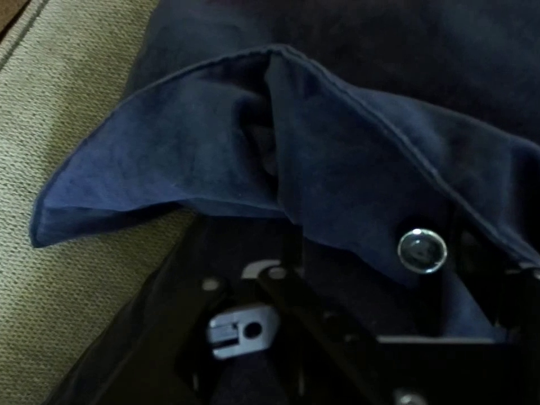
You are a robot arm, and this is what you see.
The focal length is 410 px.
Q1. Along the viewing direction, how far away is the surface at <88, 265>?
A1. around 28.1 centimetres

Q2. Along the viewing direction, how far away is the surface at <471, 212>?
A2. around 12.7 centimetres

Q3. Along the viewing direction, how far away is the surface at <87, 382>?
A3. around 21.4 centimetres

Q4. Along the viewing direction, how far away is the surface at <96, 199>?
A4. around 22.2 centimetres

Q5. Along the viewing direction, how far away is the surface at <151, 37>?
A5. around 24.5 centimetres

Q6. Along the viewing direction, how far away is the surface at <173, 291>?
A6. around 21.2 centimetres

